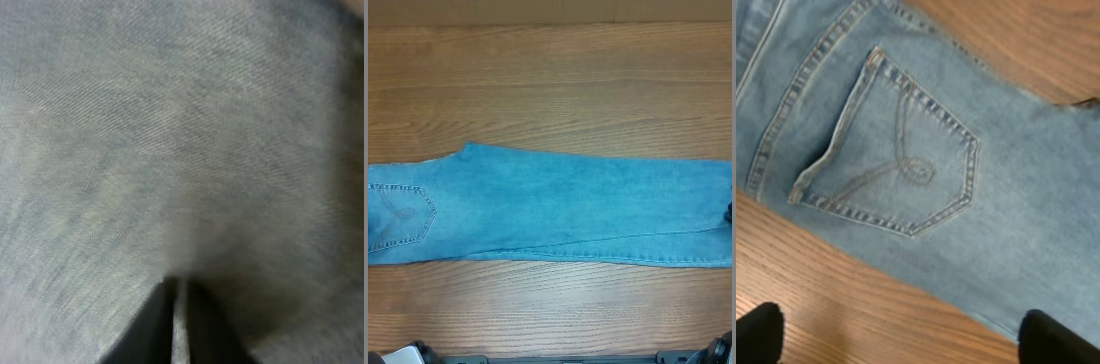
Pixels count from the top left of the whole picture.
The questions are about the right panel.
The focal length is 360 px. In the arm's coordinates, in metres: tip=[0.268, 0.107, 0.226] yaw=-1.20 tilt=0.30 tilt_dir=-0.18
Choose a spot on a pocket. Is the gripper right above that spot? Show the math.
Pocket: pixel (893, 153)
Spot straight below the gripper: (861, 183)
Gap right in the image ≈ 0.029 m
Gap up in the image ≈ 0.027 m
Image right, in the arm's axes = (cos(yaw), sin(yaw)) = (cos(-1.20), sin(-1.20)) = (0.362, -0.932)
Image up, in the arm's axes = (-sin(yaw), cos(yaw)) = (0.932, 0.362)
Move = gap right × image right + gap up × image up = 0.029 × (0.362, -0.932) + 0.027 × (0.932, 0.362) = (0.036, -0.017) m
Target = tip + move = (0.268, 0.107) + (0.036, -0.017) = (0.304, 0.090) m
Distance to move = √(0.036² + (-0.017)²) = 0.040 m
Lined up (within 0.02 m)? 0.040 ≥ 0.02, so no
